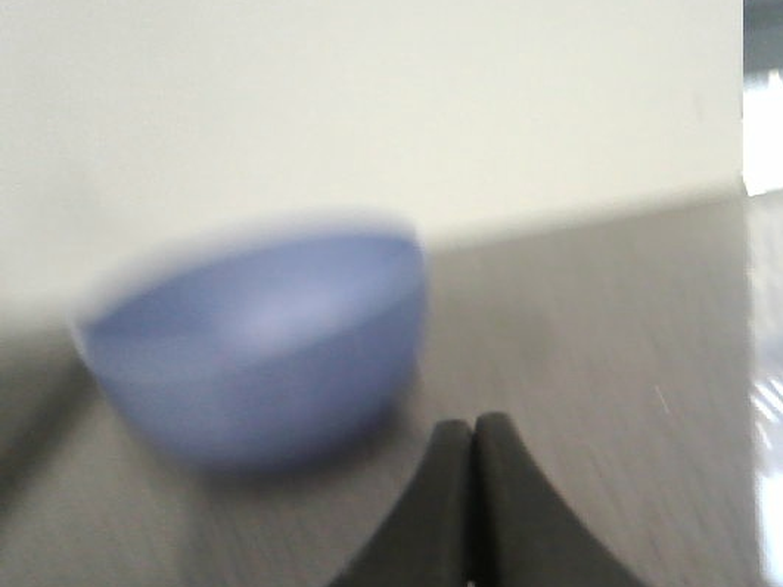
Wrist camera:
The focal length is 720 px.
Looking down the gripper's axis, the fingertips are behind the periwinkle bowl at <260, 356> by 13.7 cm.
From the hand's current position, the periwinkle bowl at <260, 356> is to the left.
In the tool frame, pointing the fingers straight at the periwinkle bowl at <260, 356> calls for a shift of 7.7 cm left and 4.9 cm down.
